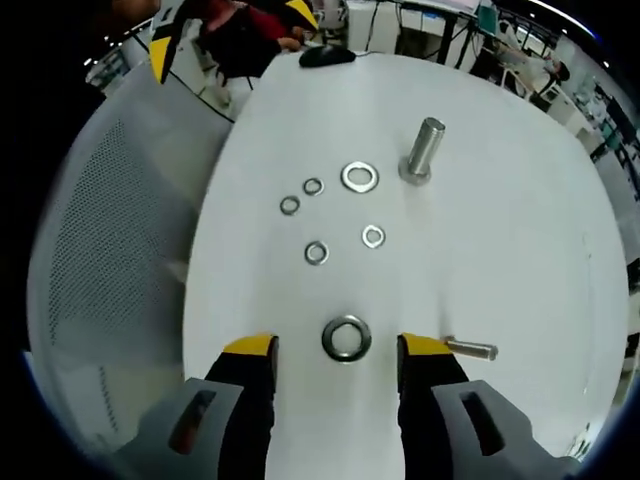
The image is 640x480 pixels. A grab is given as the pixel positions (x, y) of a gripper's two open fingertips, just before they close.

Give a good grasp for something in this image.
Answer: [[404, 135], [443, 165]]

